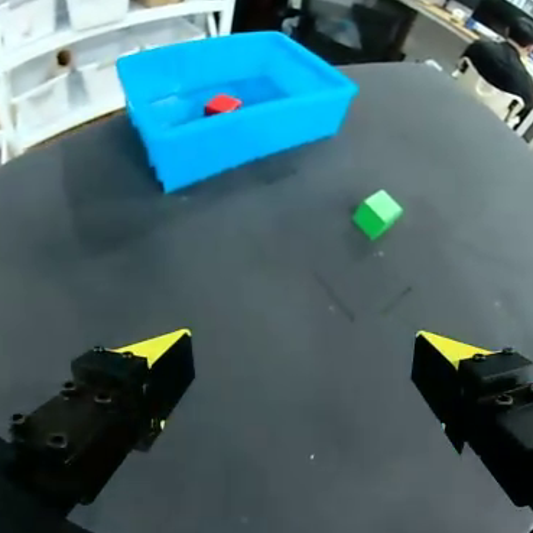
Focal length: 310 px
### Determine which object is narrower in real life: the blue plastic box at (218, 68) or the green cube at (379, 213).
The green cube.

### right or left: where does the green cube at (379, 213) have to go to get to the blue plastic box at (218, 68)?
Left.

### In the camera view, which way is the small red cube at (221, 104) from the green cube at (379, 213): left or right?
Left.

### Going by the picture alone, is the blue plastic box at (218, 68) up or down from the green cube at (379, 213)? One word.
Up.

